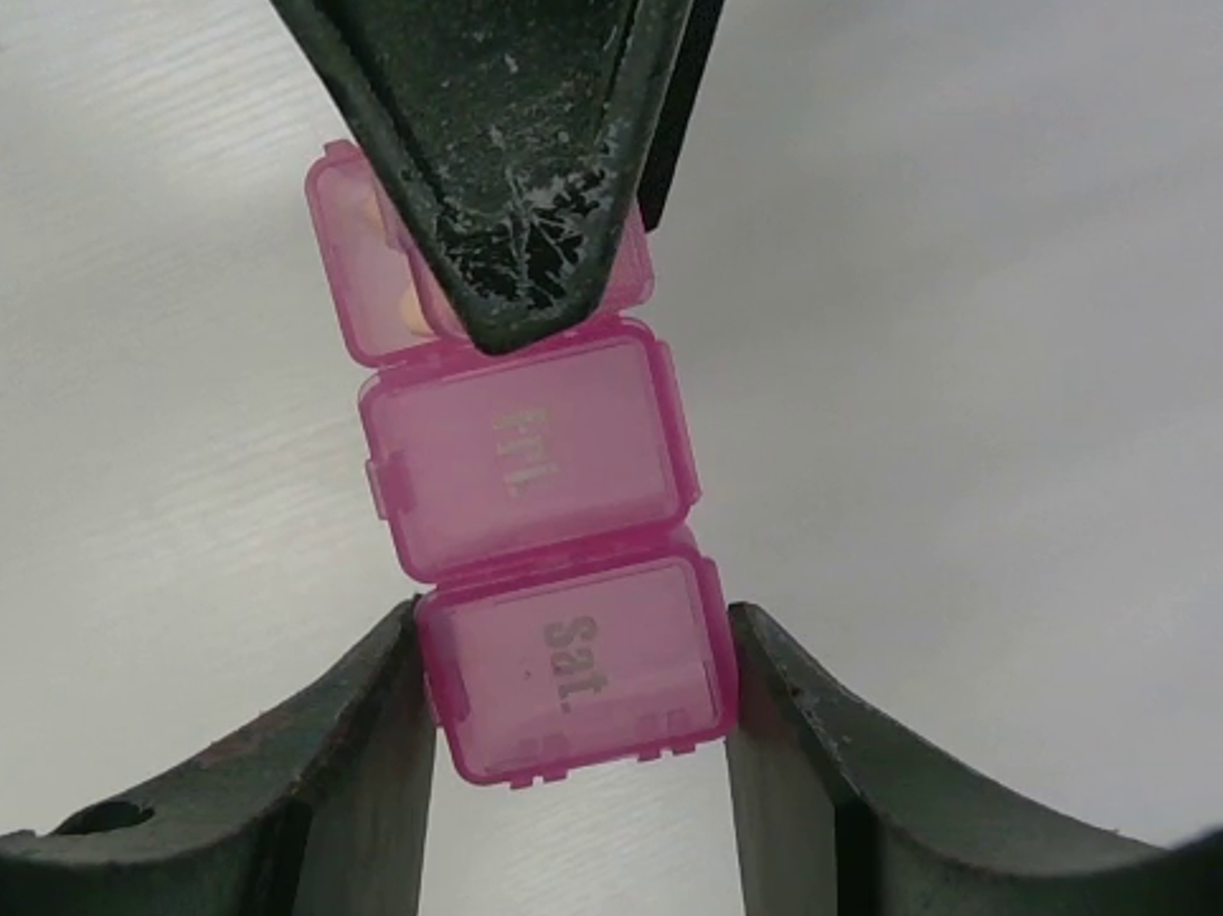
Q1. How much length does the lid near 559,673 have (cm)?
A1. around 3.9 cm

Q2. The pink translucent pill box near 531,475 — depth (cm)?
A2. around 12.3 cm

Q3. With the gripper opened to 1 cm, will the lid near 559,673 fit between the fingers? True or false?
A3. false

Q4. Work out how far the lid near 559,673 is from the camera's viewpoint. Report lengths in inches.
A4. around 5.0 in

